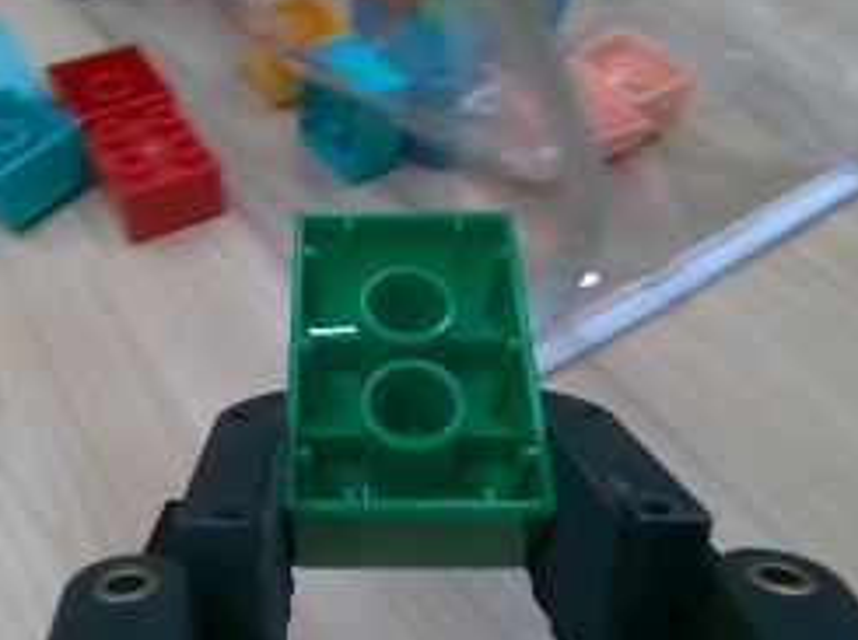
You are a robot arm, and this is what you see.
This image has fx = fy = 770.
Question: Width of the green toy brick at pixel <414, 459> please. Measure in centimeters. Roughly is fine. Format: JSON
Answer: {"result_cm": 3}

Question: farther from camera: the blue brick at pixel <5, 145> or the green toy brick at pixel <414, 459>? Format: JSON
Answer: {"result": "blue brick"}

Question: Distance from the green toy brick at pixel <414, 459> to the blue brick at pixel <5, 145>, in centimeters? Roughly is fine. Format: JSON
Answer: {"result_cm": 19}

